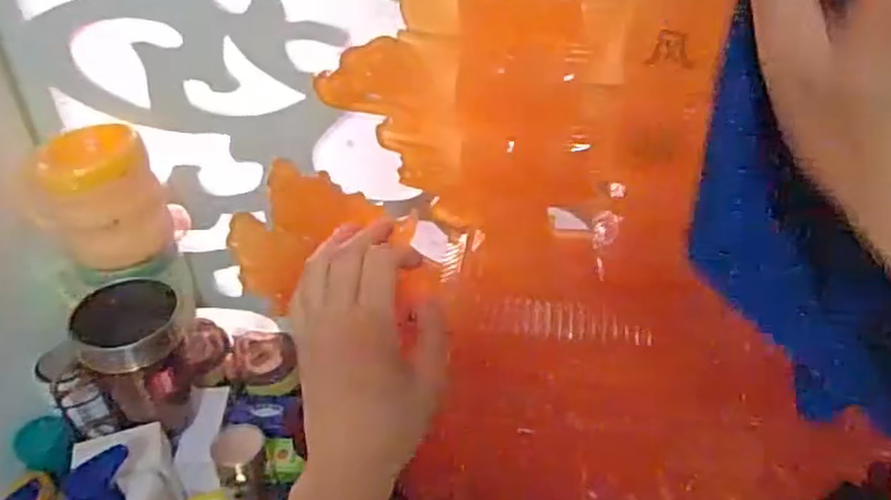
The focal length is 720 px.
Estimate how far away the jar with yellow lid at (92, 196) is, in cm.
60.8
